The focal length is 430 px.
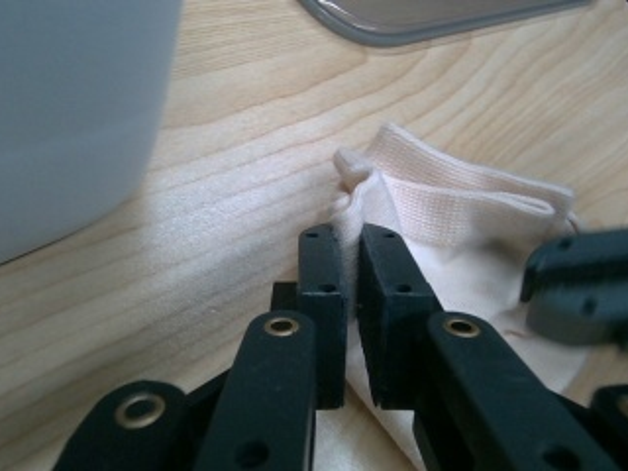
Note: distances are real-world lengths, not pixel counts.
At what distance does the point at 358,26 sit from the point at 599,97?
0.173m

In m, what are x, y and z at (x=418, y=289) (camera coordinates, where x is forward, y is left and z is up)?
(0.075, -0.018, -0.009)

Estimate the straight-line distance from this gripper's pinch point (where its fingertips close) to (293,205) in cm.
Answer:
3.3

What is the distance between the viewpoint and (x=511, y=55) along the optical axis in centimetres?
24.6

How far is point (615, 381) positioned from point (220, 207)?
0.156 m

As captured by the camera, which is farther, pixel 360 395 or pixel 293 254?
pixel 293 254

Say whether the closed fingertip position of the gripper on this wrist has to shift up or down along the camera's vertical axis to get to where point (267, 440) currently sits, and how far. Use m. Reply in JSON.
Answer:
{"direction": "down", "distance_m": 0.016}

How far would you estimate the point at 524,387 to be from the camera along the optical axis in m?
0.055

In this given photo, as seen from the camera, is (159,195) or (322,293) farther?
(159,195)

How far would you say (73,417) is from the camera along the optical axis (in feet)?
0.298

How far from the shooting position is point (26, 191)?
7.7 cm

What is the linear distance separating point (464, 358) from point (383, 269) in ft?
0.082

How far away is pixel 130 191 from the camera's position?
110 mm

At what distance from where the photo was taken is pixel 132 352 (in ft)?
0.330

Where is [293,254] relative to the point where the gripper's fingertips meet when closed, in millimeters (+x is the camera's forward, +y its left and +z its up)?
(16, 13, 2)

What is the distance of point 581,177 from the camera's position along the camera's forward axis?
21.6 centimetres

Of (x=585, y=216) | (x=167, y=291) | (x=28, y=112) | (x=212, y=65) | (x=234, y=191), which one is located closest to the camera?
(x=28, y=112)

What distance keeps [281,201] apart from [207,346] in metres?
0.052

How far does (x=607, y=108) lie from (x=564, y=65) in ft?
0.122

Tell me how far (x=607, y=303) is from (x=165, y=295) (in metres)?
0.102

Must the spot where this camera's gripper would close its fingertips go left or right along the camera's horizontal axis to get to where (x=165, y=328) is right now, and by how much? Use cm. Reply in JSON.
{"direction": "left", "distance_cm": 4.4}

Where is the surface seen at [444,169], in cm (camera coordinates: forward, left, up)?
(12.0, -3.6, 1.8)

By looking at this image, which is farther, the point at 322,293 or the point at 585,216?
the point at 585,216

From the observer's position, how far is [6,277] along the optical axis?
97mm

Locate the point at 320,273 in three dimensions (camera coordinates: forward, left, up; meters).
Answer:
(0.082, -0.001, -0.007)

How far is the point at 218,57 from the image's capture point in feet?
0.509

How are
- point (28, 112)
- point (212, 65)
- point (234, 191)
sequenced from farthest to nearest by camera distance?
point (212, 65) > point (234, 191) > point (28, 112)
